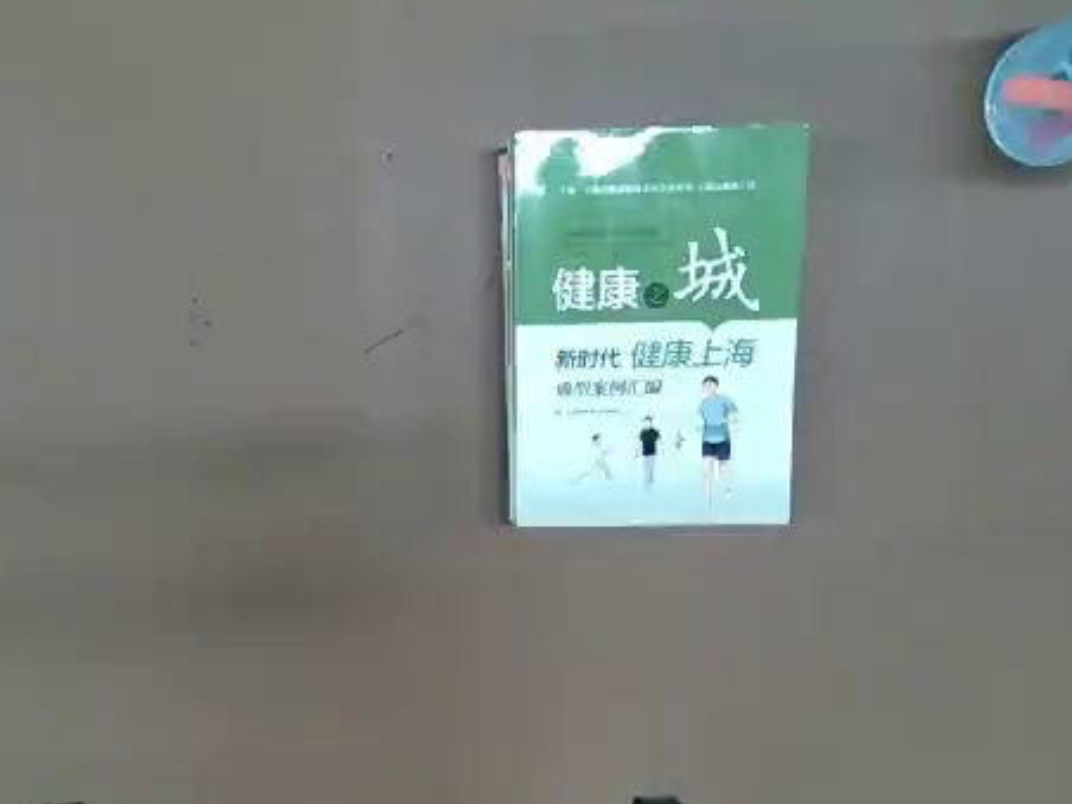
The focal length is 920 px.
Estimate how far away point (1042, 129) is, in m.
0.546
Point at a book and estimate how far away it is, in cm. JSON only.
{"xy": [651, 240], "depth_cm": 54.9}
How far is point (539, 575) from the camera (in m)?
0.635
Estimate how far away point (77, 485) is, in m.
0.630
